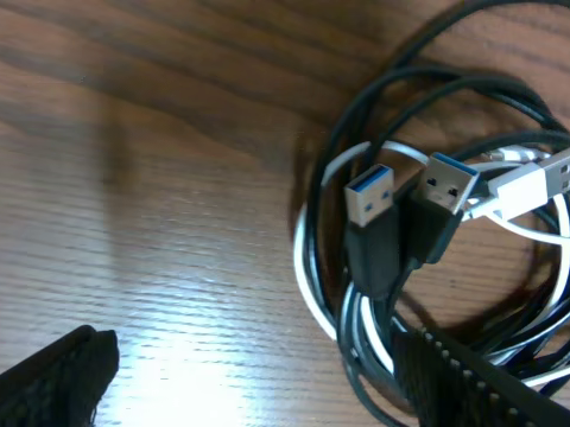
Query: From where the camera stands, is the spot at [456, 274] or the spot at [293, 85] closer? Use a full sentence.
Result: For the spot at [456, 274] versus the spot at [293, 85], closer to the camera is the spot at [293, 85].
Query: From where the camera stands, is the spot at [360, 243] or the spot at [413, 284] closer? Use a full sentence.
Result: For the spot at [360, 243] versus the spot at [413, 284], closer to the camera is the spot at [360, 243].
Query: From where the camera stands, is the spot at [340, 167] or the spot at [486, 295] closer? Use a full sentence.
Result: For the spot at [340, 167] versus the spot at [486, 295], closer to the camera is the spot at [340, 167].
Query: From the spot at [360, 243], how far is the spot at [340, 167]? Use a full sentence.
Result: The direct distance between the spot at [360, 243] and the spot at [340, 167] works out to 5.0 centimeters.
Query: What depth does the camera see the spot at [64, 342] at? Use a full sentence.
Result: Judging by eye, the spot at [64, 342] is 7.9 centimeters from the camera.
